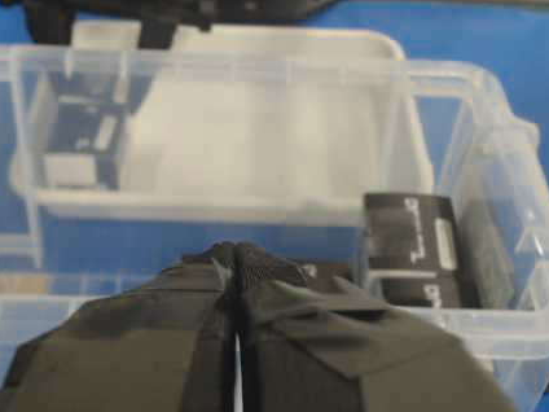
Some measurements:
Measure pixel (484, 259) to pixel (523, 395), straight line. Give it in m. Estimated: 0.080 metres.
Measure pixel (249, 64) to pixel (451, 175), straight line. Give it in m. Estimated: 0.135 metres.
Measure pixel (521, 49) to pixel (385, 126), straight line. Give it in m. Estimated: 0.375 metres.
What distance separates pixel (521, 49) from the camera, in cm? It's 80.8 centimetres away.
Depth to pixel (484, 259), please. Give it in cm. 43.1 centimetres, roughly.
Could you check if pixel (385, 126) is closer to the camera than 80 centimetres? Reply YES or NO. YES
